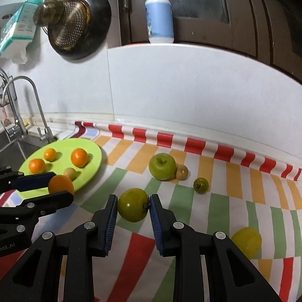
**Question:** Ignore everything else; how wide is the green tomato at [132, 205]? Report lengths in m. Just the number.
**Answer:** 0.025

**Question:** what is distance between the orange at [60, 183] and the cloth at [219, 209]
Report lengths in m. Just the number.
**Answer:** 0.239

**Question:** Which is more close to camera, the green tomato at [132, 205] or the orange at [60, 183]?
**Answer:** green tomato

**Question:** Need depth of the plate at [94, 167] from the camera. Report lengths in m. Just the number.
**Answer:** 0.277

